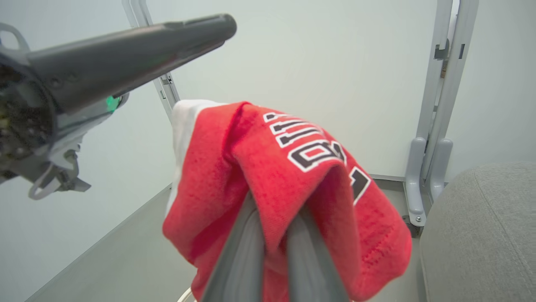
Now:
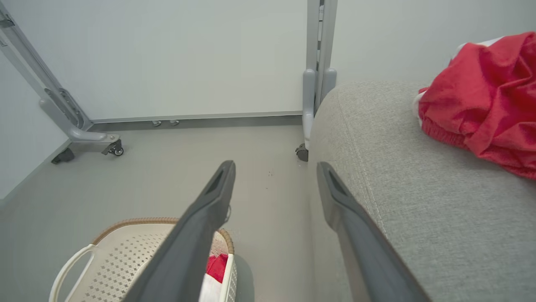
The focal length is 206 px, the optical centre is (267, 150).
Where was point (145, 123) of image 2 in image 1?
hidden
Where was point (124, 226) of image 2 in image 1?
hidden
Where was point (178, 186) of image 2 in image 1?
hidden
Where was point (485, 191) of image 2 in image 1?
out of view
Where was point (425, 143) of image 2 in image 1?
out of view
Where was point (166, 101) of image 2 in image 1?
hidden
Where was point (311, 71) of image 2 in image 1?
[422, 139]
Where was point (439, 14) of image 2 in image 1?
out of view
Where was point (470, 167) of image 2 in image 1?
out of view
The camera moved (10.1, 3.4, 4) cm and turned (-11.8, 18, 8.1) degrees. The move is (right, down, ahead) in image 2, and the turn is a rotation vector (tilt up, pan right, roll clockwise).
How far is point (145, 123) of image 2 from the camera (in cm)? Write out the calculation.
Same point in image 1: hidden, so can't triangulate
Depth by eye ~ 96.7 cm
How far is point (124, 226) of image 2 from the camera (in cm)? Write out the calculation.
Same point in image 1: hidden, so can't triangulate
Depth by eye ~ 42.2 cm
